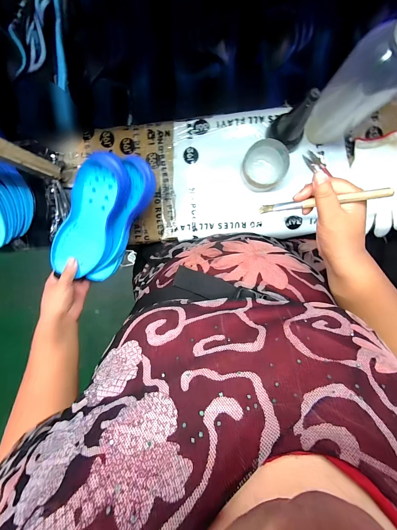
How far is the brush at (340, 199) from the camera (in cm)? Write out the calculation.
Edges: (259, 211), (393, 192)
Actual size across the view ≈ 17.4 cm
Apparent size = √((393 - 259)² + (211 - 192)²) = 135 px
Focal length ≈ 230 px
Depth = focal length · actual size / apparent size = 230 · 17.4 / 135 = 29.6 cm
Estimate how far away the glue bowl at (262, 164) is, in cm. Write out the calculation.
Edges: (266, 137), (265, 191)
Actual size across the view ≈ 10.5 cm
Apparent size = √((266 - 265)² + (191 - 137)²) = 54 px
Depth = focal length · actual size / apparent size = 230 · 10.5 / 54 = 44.7 cm
